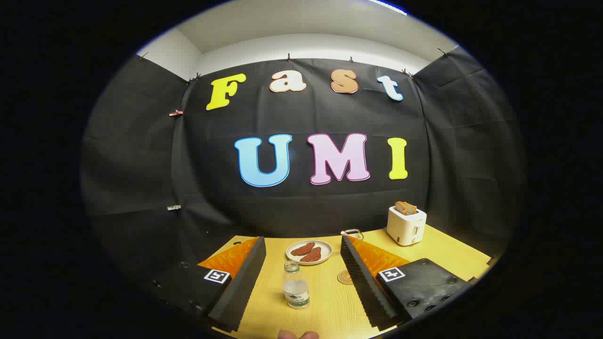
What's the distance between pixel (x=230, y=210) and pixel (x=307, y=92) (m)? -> roughly 0.917 m
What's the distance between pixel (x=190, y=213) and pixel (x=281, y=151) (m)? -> roughly 0.732 m
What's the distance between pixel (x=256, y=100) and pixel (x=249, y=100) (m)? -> roughly 0.045 m
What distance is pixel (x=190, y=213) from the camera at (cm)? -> Estimated at 73.6 cm.
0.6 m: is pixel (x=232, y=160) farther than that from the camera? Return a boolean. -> true
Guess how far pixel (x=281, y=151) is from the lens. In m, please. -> Depth: 0.788 m.
